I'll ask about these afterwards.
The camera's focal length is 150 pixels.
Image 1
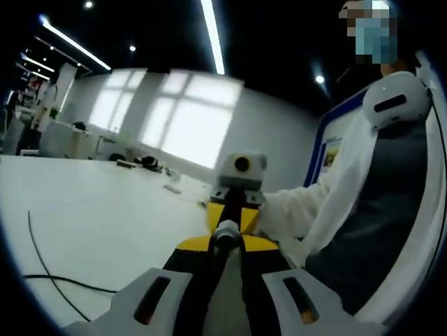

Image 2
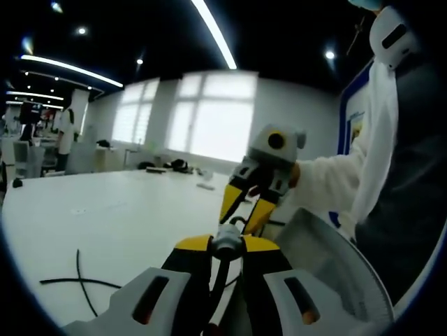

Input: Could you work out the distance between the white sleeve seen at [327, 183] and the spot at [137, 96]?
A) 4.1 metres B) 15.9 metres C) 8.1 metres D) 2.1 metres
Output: A
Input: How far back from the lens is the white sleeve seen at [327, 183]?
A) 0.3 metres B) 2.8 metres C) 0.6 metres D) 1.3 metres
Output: A
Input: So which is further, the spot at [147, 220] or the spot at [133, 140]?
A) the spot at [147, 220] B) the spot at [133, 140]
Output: B
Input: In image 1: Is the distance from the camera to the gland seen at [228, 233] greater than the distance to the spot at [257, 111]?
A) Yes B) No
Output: B
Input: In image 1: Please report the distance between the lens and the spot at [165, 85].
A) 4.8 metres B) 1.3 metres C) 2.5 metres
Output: C
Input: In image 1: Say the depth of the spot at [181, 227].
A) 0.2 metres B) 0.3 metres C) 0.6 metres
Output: C
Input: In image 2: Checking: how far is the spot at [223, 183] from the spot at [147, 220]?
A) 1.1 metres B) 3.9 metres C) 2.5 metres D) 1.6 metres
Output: A
